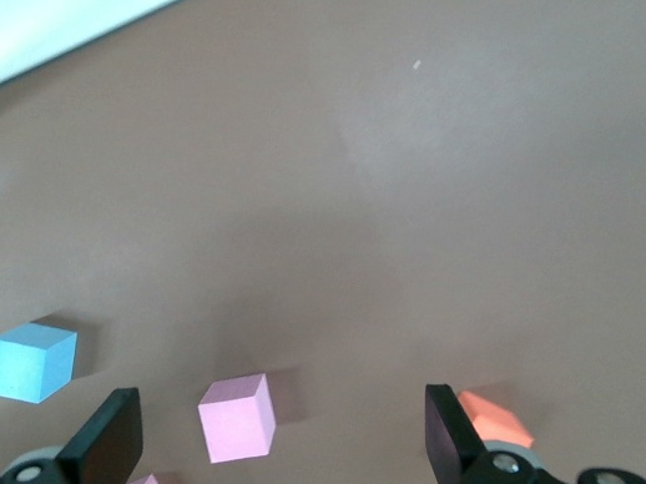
[request] Nudge the small pink block at (236, 413) a little rightward in the picture: are the light blue block at (31, 357) and the small pink block at (236, 413) then further apart or closer together?
[reply] Further apart
[request] If I exchange the positions of the light blue block at (31, 357) and the small pink block at (236, 413), which way does the small pink block at (236, 413) travel in this photo, right or left?
[reply] Left
